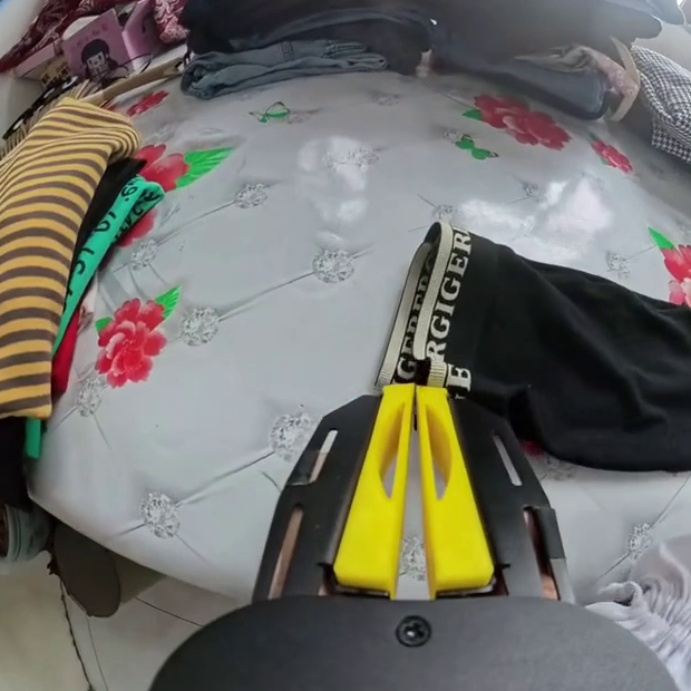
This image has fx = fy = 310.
### Looking at this photo, what's the depth of the surface at <271, 322>?
22.5 cm

### the camera and the surface at <680, 453> more than 6 cm apart? Write 1 for yes and 0 for no.
1

### Checking: how far is the surface at <566, 129> from the surface at <166, 233>?
51.1 cm

### Taking depth into account, what's the distance between the surface at <680, 453> and the surface at <459, 538>?
28.2 cm

### Is it the surface at <459, 538> or the surface at <166, 233> that's closer to the camera?
the surface at <459, 538>

### Of the surface at <644, 552> and the surface at <566, 129>, is the latter farther from the camera? Write 1 for yes and 0 for no.
1

### Find the real distance, not the image one, between the surface at <644, 552> and the surface at <271, 322>.
34.6 cm

